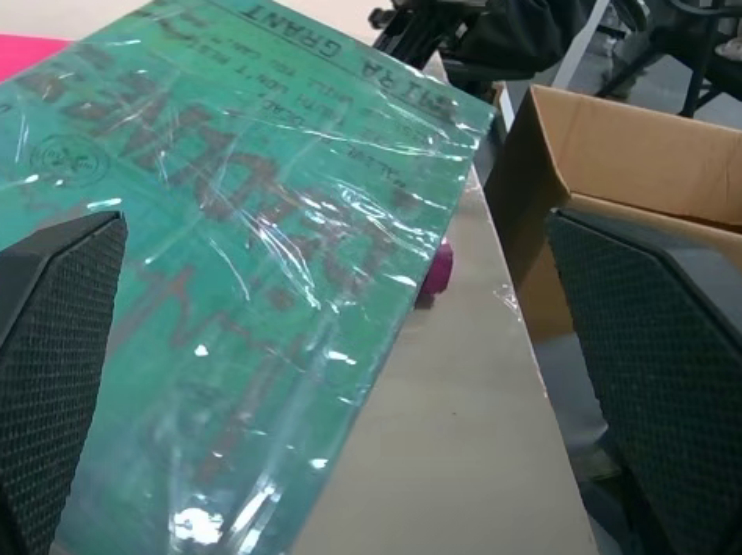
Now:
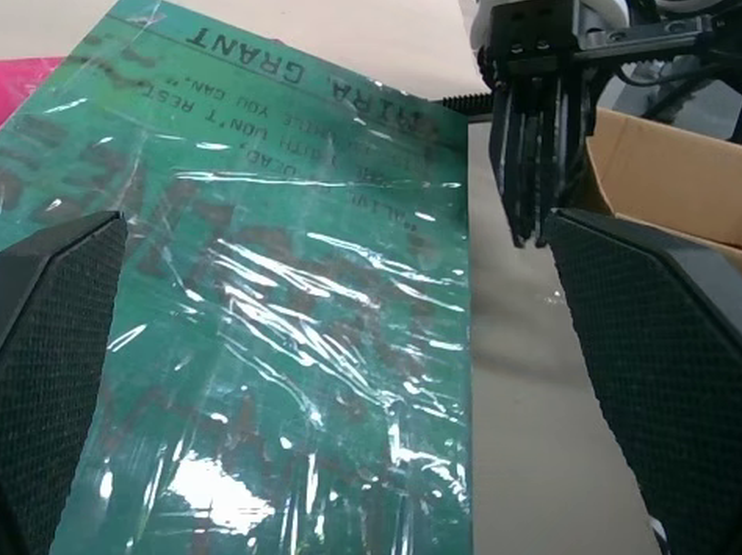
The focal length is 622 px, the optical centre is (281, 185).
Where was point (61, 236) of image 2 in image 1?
on the gripper
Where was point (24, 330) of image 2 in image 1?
on the gripper
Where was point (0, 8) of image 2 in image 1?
out of view
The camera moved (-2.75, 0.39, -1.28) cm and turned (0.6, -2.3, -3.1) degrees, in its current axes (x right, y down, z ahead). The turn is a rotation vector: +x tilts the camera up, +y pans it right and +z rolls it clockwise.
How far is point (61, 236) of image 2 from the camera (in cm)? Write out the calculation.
Same point in image 1: it moves with the camera, so can't triangulate
Depth ≈ 8.3 cm
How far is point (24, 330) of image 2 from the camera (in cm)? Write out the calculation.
Same point in image 1: it moves with the camera, so can't triangulate
Depth ≈ 6.4 cm
